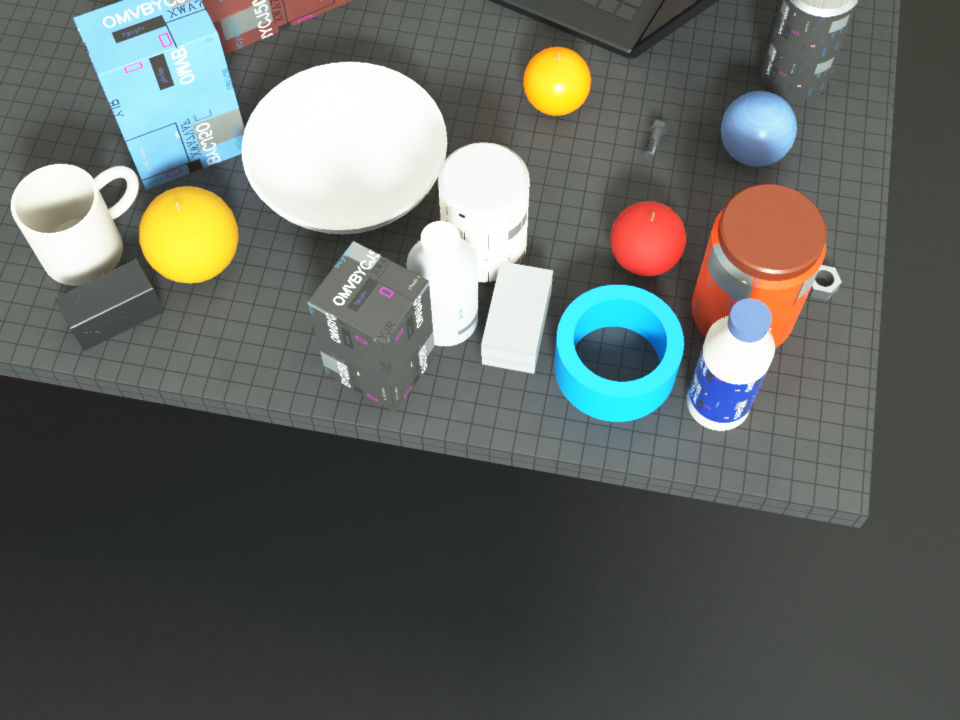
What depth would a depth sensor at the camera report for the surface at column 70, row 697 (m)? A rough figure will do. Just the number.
1.9

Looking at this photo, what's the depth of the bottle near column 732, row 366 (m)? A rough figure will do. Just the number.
1.0

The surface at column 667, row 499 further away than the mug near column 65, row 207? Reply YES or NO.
YES

